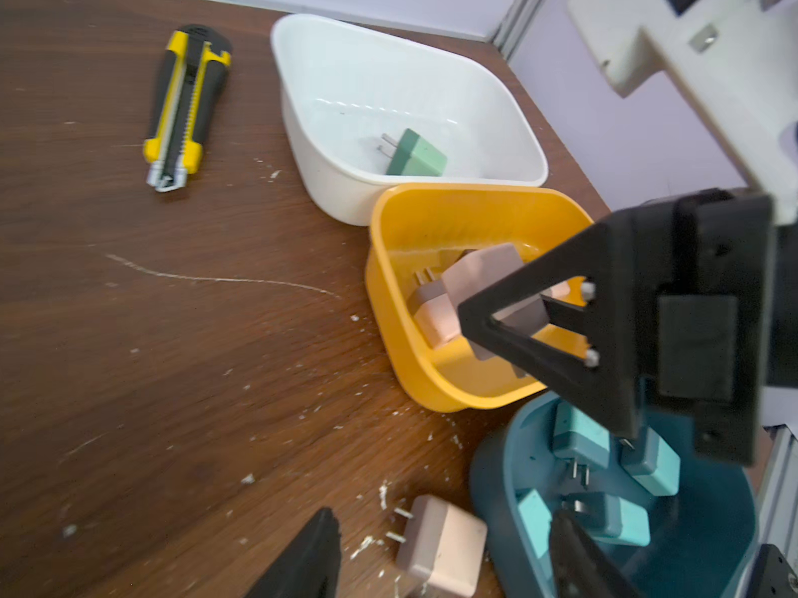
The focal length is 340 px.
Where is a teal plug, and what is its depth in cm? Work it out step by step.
Position in the image: (416, 157)
Endpoints: (381, 151), (442, 153)
Apparent size = √((442 − 381)² + (153 − 151)²) = 61 px
Real size ≈ 6.0 cm
Distance = focal length × real size / apparent size = 340 × 6.0 / 61 = 33.4 cm
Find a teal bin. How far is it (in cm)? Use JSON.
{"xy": [701, 549], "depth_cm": 27.3}
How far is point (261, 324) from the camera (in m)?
0.230
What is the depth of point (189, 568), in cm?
17.0
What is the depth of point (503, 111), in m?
0.378
